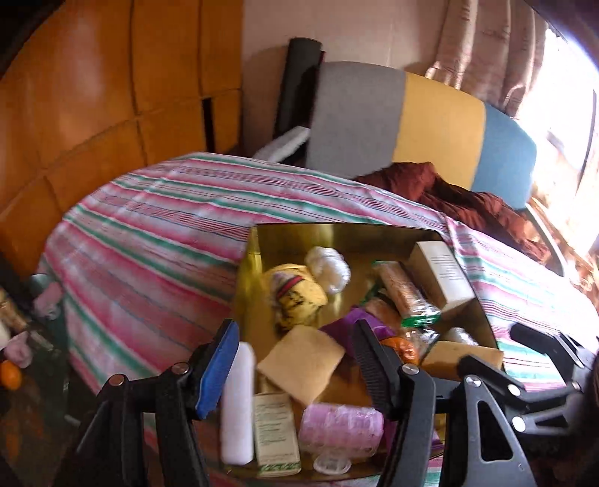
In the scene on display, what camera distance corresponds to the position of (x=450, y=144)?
68.6 centimetres

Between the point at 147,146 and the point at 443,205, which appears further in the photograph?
the point at 147,146

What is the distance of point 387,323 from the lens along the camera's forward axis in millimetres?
223

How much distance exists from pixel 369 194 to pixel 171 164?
1.777 feet

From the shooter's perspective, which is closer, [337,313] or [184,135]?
[337,313]

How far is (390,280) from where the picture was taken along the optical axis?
248 mm

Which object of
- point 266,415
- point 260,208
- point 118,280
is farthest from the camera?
point 260,208

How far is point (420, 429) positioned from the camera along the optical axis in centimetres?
4.5

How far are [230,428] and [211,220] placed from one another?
327 millimetres

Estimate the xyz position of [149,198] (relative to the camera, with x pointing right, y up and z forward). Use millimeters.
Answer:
(-325, 142, 428)

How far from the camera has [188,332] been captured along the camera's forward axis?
22.9 cm

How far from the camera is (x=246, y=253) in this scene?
0.828ft

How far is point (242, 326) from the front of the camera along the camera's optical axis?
0.745 feet

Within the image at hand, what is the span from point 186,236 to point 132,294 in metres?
0.128

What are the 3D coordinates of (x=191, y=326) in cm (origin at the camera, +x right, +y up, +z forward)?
(-11.6, -7.2, 23.5)

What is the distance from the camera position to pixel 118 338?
20.8 centimetres

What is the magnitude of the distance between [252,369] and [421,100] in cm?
102.1
